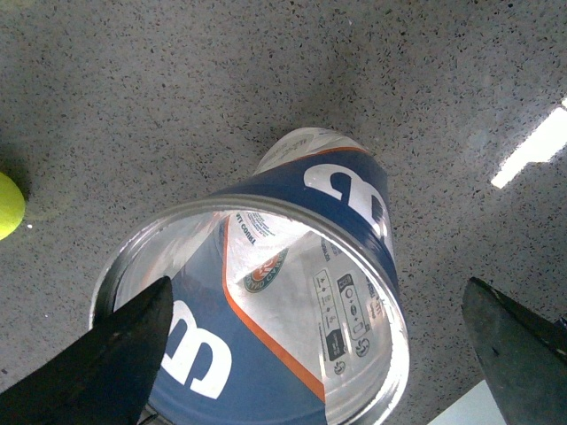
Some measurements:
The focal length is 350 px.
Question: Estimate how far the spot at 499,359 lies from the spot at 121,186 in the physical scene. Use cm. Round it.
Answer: Around 30 cm.

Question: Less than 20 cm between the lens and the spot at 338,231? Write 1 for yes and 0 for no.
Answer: 1

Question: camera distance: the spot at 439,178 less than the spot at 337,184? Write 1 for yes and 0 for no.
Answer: 0

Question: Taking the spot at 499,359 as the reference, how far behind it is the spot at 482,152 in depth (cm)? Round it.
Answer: Just about 17 cm.

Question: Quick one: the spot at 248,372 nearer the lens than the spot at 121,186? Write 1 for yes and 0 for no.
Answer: 1

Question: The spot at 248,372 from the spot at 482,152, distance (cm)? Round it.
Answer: Estimated: 23 cm.

